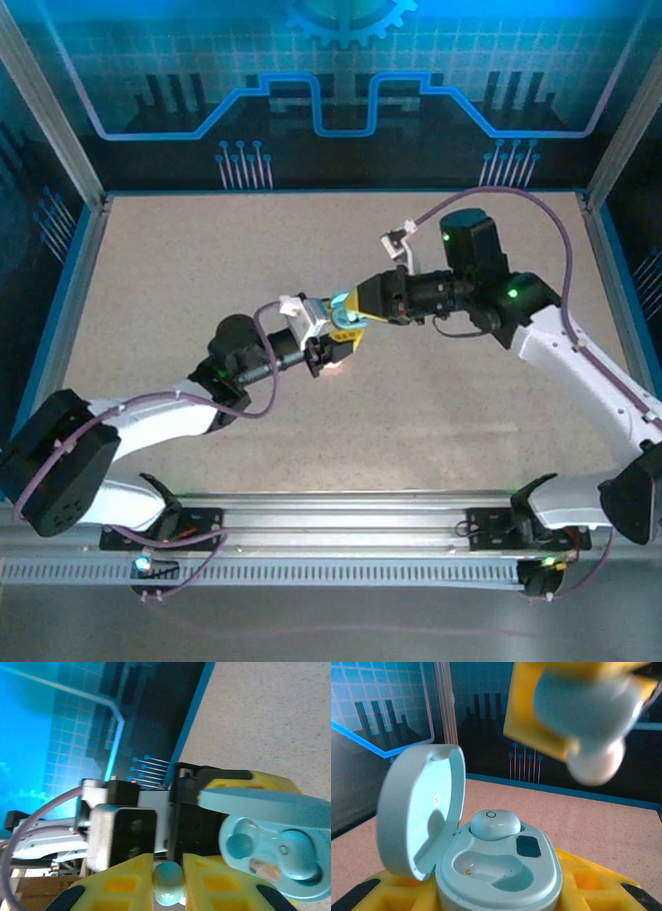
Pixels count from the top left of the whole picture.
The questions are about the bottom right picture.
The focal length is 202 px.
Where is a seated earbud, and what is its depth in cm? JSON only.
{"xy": [494, 824], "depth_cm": 7.9}
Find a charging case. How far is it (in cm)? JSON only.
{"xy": [499, 873], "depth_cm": 6.3}
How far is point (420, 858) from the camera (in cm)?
6.7
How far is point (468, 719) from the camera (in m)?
0.754
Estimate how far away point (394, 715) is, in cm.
59.5
